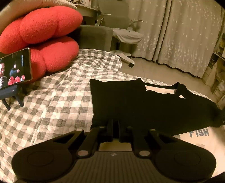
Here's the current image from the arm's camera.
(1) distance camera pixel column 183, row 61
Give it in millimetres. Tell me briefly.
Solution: Roughly 1551 millimeters.
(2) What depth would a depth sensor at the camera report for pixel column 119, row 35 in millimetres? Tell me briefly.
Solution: Estimated at 1012 millimeters.
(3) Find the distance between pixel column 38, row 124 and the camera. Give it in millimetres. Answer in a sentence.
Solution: That's 164 millimeters.
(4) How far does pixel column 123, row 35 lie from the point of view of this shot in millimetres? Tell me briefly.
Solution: Maybe 1030 millimeters.
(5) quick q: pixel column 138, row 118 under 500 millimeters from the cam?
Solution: Yes
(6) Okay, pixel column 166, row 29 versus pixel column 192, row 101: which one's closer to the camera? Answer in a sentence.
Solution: Pixel column 192, row 101 is nearer.
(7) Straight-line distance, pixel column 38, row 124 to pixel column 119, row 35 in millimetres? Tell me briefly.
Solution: About 1143 millimeters apart.
